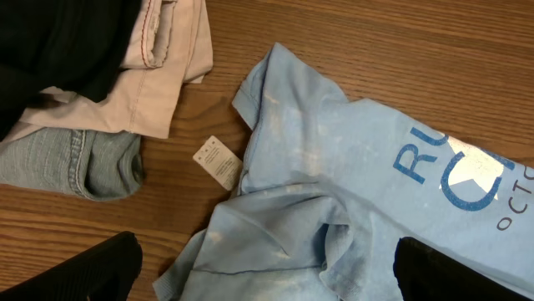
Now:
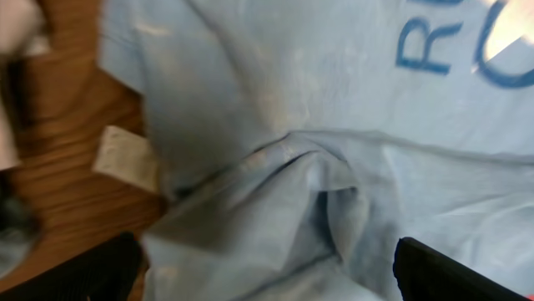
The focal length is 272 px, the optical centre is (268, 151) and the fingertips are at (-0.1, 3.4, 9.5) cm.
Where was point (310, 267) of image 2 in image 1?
[302, 269]
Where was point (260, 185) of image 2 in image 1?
[293, 205]
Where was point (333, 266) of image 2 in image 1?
[317, 272]
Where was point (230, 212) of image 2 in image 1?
[275, 210]
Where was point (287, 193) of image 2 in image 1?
[308, 213]
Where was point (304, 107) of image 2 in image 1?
[331, 170]
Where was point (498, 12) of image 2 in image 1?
[459, 159]
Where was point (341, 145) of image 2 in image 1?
[346, 200]
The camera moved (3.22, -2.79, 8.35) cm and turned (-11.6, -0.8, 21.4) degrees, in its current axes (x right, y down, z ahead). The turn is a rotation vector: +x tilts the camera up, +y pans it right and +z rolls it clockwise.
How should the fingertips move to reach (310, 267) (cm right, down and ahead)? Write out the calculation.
Same point in image 1: (302, 269)
Lens distortion: small
Corrected for the turn = (302, 269) rotated by (11.6, 0.8, -21.4) degrees = (332, 190)
Disparity in y = 190 - 267 = -77 px
Pixels from centre = 190 - 151 = 39 px
Depth = (focal length * move down - pixels from centre * move ahead) / disparity = (272 * (-2.79) - 39 * 8.35) / (-77) = (-758.88 - 325.65) / (-77) = -1084.53 / (-77) = 14.1 cm
Right of the camera = (x - centre x) * depth / focal length = (310 - 268) * 14.1 / 272 = 2.2 cm
Down from the camera = (y - centre y) * depth / focal length = (267 - 151) * 14.1 / 272 = 6.0 cm
From the fingertips = (right, down, depth) - fingertips = (2.2, 6.0, 14.1) - (-0.1, 3.4, 9.5) = (2.3, 2.6, 4.6) cm
Between the fingers? no
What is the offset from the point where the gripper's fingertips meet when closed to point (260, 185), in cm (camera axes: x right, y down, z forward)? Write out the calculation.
Same point in image 1: (293, 205)
Lens distortion: small
Corrected for the turn = (293, 205) rotated by (11.6, 0.8, -21.4) degrees = (304, 137)
Disparity in y = 137 - 185 = -48 px
Pixels from centre = 137 - 151 = -14 px
Depth = (focal length * move down - pixels from centre * move ahead) / disparity = (272 * (-2.79) - (-14) * 8.35) / (-48) = (-758.88 - (-116.9)) / (-48) = -641.98 / (-48) = 13.4 cm
Right of the camera = (x - centre x) * depth / focal length = (260 - 268) * 13.4 / 272 = -0.4 cm
Down from the camera = (y - centre y) * depth / focal length = (185 - 151) * 13.4 / 272 = 1.7 cm
From the fingertips = (right, down, depth) - fingertips = (-0.4, 1.7, 13.4) - (-0.1, 3.4, 9.5) = (-0.3, -1.7, 3.9) cm
Between the fingers? no
